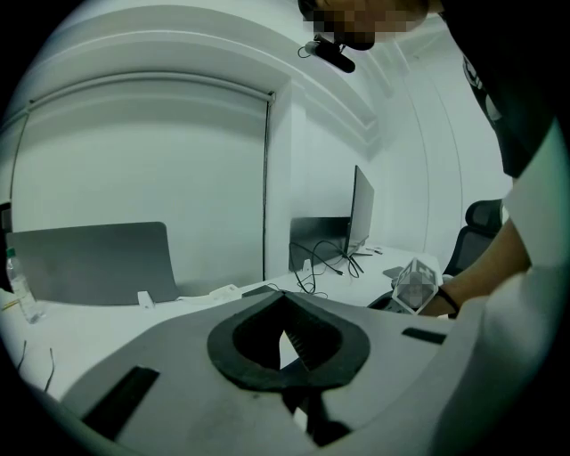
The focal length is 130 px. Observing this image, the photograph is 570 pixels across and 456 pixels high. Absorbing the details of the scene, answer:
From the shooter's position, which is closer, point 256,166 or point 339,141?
point 256,166

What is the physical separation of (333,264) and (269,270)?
1.203 feet

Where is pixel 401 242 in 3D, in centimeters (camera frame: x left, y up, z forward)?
(-107.2, -14.2, 100.1)

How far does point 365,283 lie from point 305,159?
24.80 inches

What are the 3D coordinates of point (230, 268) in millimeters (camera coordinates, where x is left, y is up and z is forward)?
(292, -223, 678)

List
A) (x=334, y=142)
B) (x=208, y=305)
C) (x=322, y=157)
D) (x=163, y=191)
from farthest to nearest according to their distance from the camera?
1. (x=334, y=142)
2. (x=322, y=157)
3. (x=163, y=191)
4. (x=208, y=305)

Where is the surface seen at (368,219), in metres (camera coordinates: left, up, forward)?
(-0.564, 0.052, 0.818)

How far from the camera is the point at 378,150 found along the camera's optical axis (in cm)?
105.5

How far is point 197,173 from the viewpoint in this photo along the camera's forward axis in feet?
1.75

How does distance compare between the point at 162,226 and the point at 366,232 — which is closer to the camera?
the point at 162,226

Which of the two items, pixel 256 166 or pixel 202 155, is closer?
pixel 202 155

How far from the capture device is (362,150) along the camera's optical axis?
1.03 meters

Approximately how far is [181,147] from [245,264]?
683 millimetres

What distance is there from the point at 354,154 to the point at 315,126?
1.607ft

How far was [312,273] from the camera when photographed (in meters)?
0.59

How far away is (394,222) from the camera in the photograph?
1.03 m

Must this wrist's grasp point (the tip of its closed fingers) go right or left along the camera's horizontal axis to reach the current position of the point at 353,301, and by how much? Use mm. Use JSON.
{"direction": "right", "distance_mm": 220}

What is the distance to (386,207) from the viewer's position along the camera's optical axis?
1.07 metres

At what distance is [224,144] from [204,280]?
698 millimetres

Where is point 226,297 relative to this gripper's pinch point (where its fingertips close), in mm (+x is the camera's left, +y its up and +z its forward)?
(181, -159, 248)

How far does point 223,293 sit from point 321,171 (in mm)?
746

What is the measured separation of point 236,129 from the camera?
1.978 ft

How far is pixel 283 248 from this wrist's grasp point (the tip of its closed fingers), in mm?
521

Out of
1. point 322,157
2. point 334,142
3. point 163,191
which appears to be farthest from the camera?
point 334,142

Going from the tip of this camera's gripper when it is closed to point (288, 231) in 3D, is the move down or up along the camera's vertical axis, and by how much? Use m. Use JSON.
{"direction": "up", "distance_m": 0.036}

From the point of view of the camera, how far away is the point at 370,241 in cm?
119.9

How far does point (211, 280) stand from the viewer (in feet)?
2.04
